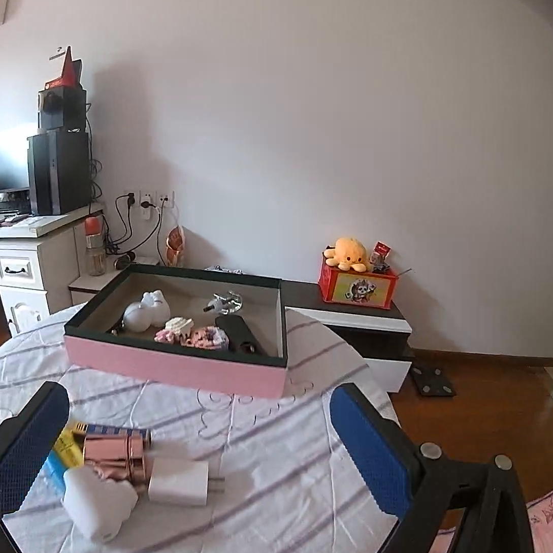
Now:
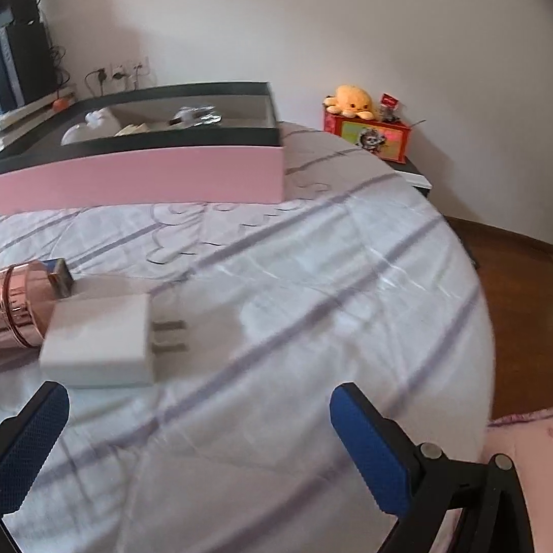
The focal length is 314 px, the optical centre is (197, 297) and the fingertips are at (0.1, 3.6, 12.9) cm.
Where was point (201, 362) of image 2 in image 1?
[231, 497]
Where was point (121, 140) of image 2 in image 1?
[184, 349]
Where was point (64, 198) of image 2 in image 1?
[131, 370]
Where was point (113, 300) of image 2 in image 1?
[187, 463]
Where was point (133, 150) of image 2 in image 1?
[192, 357]
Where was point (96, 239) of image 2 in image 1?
[162, 413]
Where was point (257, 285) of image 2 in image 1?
[262, 458]
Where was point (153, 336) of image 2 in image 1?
[206, 483]
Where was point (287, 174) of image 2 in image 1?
[286, 373]
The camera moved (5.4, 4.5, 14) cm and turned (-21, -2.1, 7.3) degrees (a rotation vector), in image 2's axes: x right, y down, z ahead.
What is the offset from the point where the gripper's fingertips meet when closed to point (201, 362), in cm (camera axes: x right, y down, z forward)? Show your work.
Same point in image 1: (231, 497)
Lens distortion: too large to triangulate
Depth by eye ≈ 13.5 cm
Right of the camera = (x − centre x) × depth / focal length = (201 − 197) × 13.5 / 314 = 0.2 cm
Down from the camera = (y − centre y) × depth / focal length = (362 − 297) × 13.5 / 314 = 2.8 cm
Offset = (right, down, depth) − fingertips = (0.2, 2.8, 13.5) − (0.1, 3.6, 12.9) = (0.1, -0.8, 0.6) cm
Between the fingers? maybe
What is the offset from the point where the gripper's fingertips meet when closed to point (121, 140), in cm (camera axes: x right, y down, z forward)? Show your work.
Same point in image 1: (184, 349)
Lens distortion: too large to triangulate
Depth by eye ≈ 20.5 cm
Right of the camera ≈ -5.6 cm
Down from the camera ≈ -11.5 cm
Offset = (right, down, depth) − fingertips = (-5.6, -11.5, 20.5) − (0.1, 3.6, 12.9) = (-5.7, -15.1, 7.6) cm
Between the fingers? no
